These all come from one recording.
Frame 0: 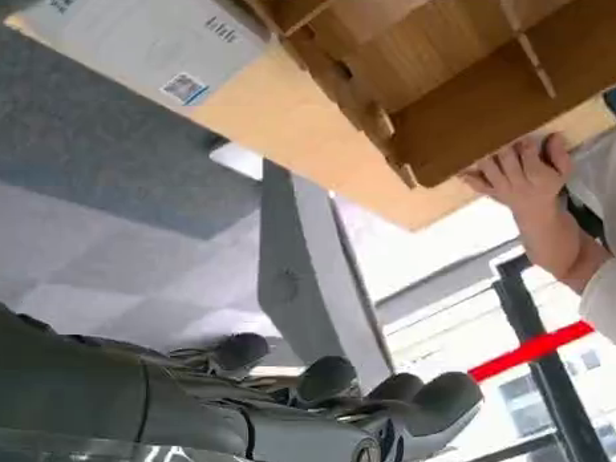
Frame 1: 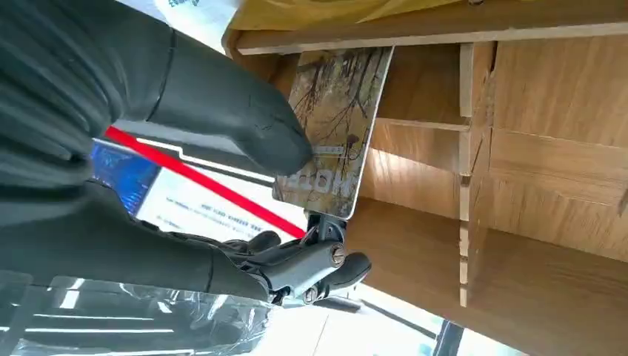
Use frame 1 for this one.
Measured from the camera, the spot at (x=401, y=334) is 320 centimeters away.
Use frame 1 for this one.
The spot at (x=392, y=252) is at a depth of 24 centimeters.
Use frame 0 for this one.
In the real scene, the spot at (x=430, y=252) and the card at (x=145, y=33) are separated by 306 centimeters, point to point.
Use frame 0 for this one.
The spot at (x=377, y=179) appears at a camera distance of 63 centimeters.
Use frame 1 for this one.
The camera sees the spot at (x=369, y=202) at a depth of 27 centimeters.
